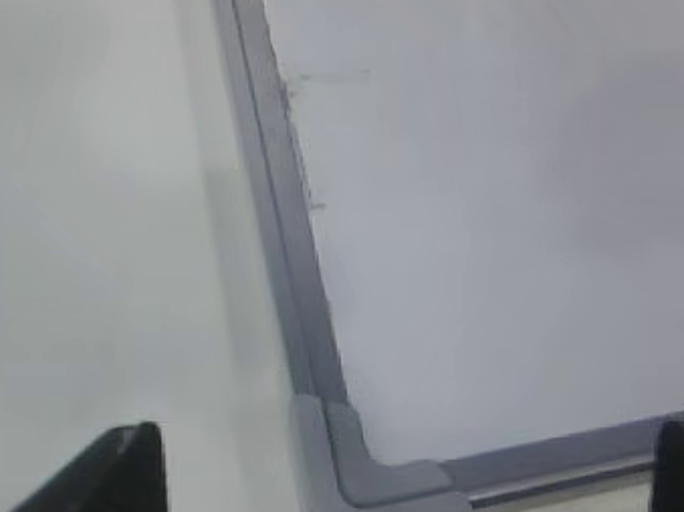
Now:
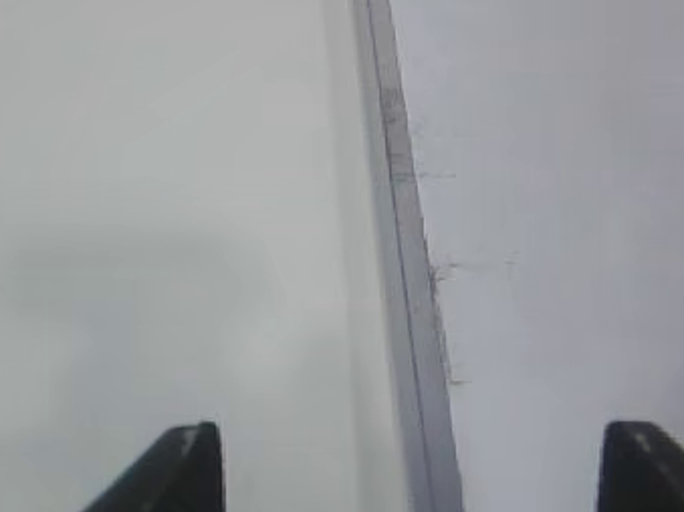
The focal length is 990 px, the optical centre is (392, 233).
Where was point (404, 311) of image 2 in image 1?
[256, 133]
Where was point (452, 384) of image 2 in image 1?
[313, 208]
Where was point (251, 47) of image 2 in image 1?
out of view
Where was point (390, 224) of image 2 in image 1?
[232, 35]
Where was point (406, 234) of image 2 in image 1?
[251, 45]
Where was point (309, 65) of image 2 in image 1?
out of view
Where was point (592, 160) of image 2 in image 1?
out of view
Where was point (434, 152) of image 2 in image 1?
out of view
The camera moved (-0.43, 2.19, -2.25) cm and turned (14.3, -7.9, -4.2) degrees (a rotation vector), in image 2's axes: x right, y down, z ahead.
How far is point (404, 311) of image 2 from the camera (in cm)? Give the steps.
Match in image 1: (256, 133)
Lens distortion: small
Corrected for the turn = (256, 133) rotated by (-14.3, 7.9, 4.2) degrees = (392, 377)
Disparity in y = 377 - 311 = 66 px
Pixels from centre = 377 - 233 = 144 px
Depth = (focal length × move down - pixels from centre × move ahead) / disparity = (990 × 2.19 - 144 × (-2.25)) / 66 = (2168.1 - (-324)) / 66 = 2492.1 / 66 = 37.8 cm
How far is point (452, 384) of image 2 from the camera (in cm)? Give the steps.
Match in image 1: (313, 208)
Lens distortion: small
Corrected for the turn = (313, 208) rotated by (-14.3, 7.9, 4.2) degrees = (443, 458)
Disparity in y = 458 - 384 = 74 px
Pixels from centre = 458 - 233 = 225 px
Depth = (focal length × move down - pixels from centre × move ahead) / disparity = (990 × 2.19 - 225 × (-2.25)) / 74 = (2168.1 - (-506.25)) / 74 = 2674.35 / 74 = 36.1 cm
